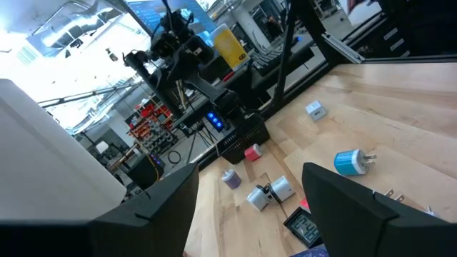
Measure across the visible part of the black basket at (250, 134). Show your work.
True size ≈ 14.1 cm
Edge pixels: (222, 156), (264, 123)
Apparent size = √((264 - 222)² + (156 - 123)²) = 53 px
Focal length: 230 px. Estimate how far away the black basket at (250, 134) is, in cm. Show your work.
Distance = focal length · true size / apparent size = 230 · 14.1 / 53 = 61.2 cm
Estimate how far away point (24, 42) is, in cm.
318.5
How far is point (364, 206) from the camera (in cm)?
6.5
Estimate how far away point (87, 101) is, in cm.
379.6
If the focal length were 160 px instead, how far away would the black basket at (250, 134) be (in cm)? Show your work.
Distance = focal length · true size / apparent size = 160 · 14.1 / 53 = 42.6 cm
